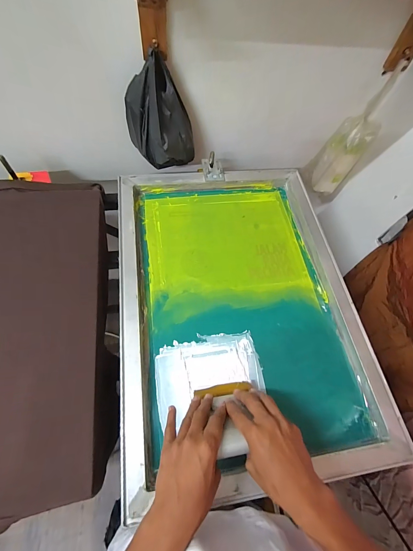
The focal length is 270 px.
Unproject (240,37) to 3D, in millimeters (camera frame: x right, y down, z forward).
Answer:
(75, -521, 598)

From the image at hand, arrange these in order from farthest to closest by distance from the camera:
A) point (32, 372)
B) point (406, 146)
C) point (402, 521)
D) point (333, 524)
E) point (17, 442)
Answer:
point (406, 146)
point (402, 521)
point (32, 372)
point (17, 442)
point (333, 524)

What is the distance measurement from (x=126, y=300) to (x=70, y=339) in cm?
15.3

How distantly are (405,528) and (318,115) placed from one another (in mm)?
986

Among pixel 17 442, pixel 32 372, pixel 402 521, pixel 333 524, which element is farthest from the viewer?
pixel 402 521

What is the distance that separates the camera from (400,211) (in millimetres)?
705

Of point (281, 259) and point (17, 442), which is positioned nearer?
point (17, 442)

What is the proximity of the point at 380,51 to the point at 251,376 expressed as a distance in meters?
0.78

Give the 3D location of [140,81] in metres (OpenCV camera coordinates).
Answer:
(-0.136, -0.401, 0.565)

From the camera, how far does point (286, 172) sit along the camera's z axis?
2.388 ft

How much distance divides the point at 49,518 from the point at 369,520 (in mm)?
1082

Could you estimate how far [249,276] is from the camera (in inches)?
23.41

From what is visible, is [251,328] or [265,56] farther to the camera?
[265,56]

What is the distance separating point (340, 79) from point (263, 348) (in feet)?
2.24

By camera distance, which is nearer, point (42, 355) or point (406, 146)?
point (42, 355)

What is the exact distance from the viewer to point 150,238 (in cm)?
62.0

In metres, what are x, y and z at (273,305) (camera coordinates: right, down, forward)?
(0.139, 0.062, 0.572)

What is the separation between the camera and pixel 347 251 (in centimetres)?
89.8

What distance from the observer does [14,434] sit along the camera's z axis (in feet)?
1.46

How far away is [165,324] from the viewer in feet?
1.75

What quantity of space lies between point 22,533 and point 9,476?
907 mm

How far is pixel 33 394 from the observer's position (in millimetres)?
479

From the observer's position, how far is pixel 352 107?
2.369 ft
